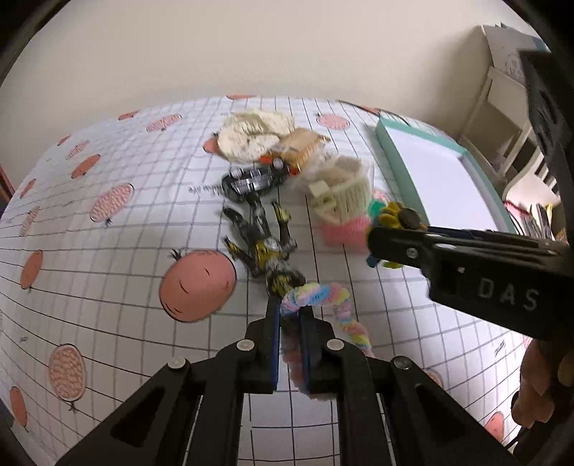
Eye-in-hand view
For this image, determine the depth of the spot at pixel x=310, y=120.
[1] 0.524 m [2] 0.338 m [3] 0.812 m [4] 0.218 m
2

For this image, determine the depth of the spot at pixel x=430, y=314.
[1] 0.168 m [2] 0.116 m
1

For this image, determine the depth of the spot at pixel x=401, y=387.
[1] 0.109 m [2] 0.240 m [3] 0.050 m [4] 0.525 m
3

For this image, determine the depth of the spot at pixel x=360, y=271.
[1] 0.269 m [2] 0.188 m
2

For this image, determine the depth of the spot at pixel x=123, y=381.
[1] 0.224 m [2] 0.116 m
2

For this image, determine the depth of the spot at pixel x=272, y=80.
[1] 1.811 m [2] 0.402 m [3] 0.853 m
2

